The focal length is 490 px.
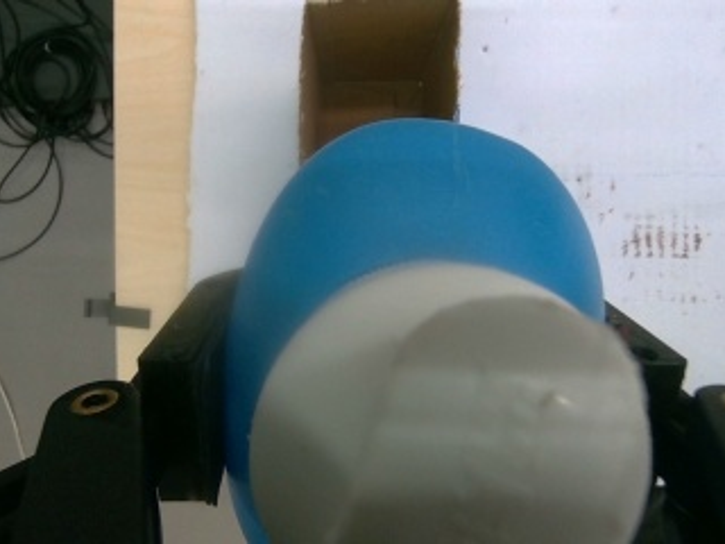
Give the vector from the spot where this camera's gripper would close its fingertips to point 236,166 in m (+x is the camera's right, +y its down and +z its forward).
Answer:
(-0.127, -0.111, 0.364)

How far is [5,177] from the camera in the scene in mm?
1135

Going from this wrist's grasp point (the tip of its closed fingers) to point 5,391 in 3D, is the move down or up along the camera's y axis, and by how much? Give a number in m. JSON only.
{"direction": "down", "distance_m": 0.291}

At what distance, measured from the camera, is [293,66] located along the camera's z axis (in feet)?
1.54

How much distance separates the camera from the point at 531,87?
46.7cm

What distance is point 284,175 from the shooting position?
1.565ft

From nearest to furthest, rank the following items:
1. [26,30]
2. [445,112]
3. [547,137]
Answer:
[445,112] < [547,137] < [26,30]

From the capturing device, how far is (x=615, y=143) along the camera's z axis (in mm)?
471

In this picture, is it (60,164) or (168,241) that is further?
(60,164)

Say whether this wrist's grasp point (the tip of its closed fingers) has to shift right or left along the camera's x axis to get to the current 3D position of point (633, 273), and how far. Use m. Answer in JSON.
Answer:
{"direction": "right", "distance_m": 0.253}

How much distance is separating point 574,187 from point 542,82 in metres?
0.10

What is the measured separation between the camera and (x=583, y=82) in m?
0.47

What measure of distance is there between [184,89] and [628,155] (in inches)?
17.06

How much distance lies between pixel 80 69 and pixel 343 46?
3.272 ft

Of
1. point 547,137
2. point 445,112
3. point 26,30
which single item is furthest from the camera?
point 26,30

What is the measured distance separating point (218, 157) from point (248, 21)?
134 millimetres

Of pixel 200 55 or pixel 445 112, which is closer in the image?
pixel 445 112

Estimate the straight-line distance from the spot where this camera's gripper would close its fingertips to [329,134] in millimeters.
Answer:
378

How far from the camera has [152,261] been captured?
49.8 centimetres

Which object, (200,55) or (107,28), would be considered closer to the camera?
(200,55)

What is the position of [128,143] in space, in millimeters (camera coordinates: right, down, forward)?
(-240, -131, 489)

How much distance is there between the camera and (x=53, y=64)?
1.09m

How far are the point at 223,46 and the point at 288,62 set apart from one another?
0.221 ft

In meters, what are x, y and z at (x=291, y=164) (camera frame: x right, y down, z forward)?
(-0.070, -0.105, 0.476)

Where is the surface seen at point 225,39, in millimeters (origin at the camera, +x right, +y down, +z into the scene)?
(-134, -227, 472)

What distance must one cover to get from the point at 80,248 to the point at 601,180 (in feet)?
3.72

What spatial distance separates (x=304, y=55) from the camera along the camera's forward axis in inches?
12.20
